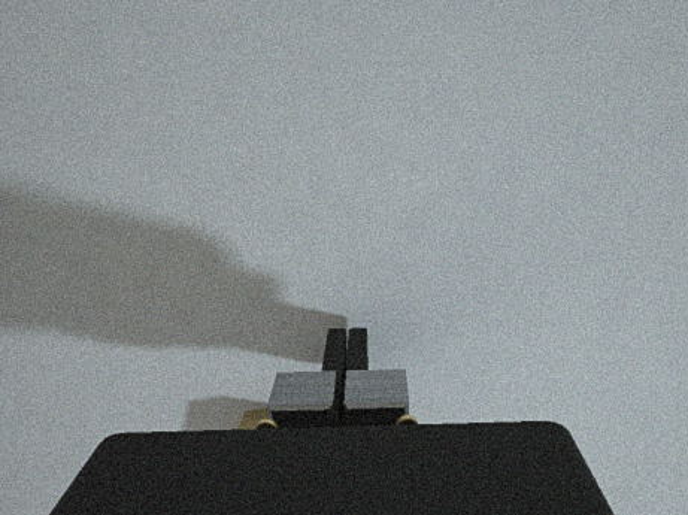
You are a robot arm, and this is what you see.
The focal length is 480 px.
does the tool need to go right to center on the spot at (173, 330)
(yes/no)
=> no
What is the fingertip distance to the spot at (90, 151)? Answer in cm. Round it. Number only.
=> 10
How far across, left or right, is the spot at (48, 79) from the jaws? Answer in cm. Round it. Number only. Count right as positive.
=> -8
